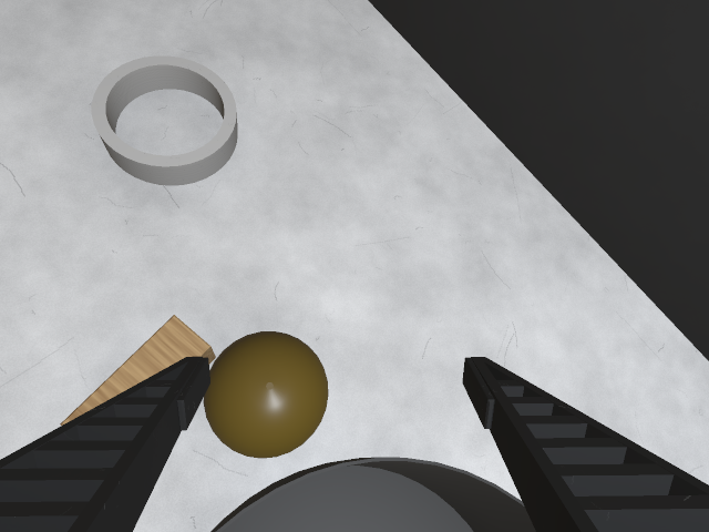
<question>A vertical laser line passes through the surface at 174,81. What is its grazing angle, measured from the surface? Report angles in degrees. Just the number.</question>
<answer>0</answer>
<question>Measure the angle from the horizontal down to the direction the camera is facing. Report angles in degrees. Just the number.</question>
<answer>66</answer>
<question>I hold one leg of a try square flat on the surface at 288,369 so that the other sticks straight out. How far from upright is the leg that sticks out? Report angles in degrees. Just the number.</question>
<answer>22</answer>
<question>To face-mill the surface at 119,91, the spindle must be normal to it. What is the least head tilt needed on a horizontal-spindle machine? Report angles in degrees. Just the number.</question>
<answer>0</answer>
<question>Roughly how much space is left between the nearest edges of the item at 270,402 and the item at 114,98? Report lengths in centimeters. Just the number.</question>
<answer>12.4</answer>
